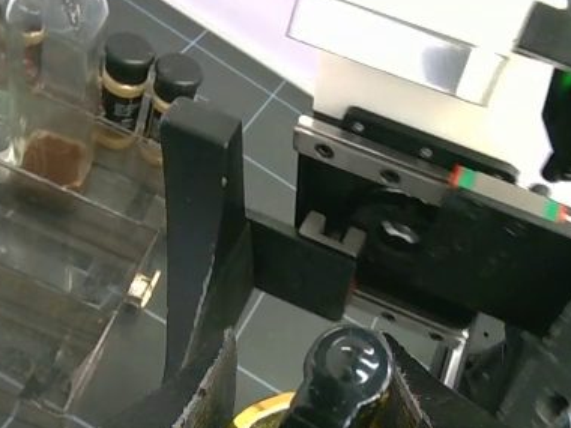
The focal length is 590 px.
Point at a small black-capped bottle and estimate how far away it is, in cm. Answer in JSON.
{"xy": [128, 62], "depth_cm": 47.9}
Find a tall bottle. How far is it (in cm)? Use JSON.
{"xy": [59, 5], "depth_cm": 36.2}
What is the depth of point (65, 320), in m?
0.47
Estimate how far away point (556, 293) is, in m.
0.17
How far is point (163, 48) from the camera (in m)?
0.65
